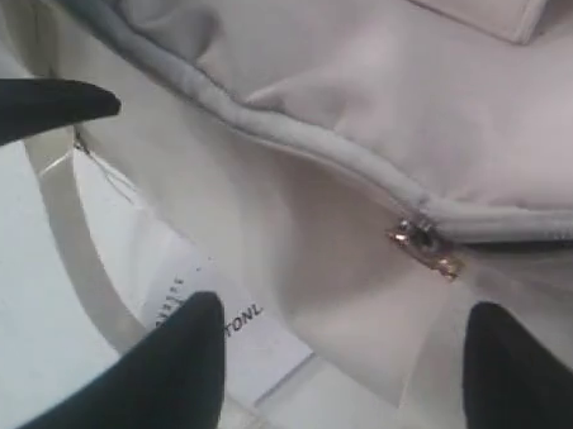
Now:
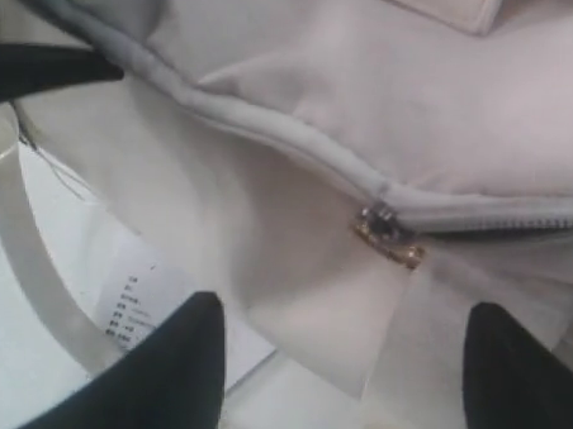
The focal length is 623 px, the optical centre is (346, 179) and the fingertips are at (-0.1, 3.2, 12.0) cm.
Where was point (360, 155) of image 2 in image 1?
[399, 168]
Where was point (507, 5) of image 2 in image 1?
[549, 13]
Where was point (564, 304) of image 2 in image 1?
out of view
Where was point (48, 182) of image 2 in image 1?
[101, 186]
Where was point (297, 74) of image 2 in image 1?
[340, 88]
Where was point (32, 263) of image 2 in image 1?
[84, 264]
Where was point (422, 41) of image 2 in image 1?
[459, 53]
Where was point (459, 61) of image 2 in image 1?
[495, 73]
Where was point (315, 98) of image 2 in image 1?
[356, 112]
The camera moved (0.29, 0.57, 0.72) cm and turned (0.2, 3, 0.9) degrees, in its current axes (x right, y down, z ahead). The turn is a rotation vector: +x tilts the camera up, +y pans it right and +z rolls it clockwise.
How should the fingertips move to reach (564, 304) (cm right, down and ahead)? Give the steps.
In image 1: out of view, so can't triangulate
Depth by eye ≈ 15.4 cm
Right of the camera = (x - centre x) * depth / focal length = (564 - 346) * 15.4 / 623 = 5.4 cm
Down from the camera = (y - centre y) * depth / focal length = (304 - 179) * 15.4 / 623 = 3.1 cm
Offset = (right, down, depth) - fingertips = (5.4, 3.1, 15.4) - (-0.1, 3.2, 12.0) = (5.5, -0.1, 3.4) cm
If I closed now, would that point be between the fingertips? no
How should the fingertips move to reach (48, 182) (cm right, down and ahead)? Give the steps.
In image 1: (101, 186)
Lens distortion: small, but the point shifts too little to triangulate reliably
Depth by eye ≈ 32.0 cm
Right of the camera = (x - centre x) * depth / focal length = (48 - 346) * 32.0 / 623 = -15.3 cm
Down from the camera = (y - centre y) * depth / focal length = (182 - 179) * 32.0 / 623 = 0.2 cm
Offset = (right, down, depth) - fingertips = (-15.3, 0.2, 32.0) - (-0.1, 3.2, 12.0) = (-15.2, -3.0, 20.0) cm
If I closed now, would that point be between the fingertips? no
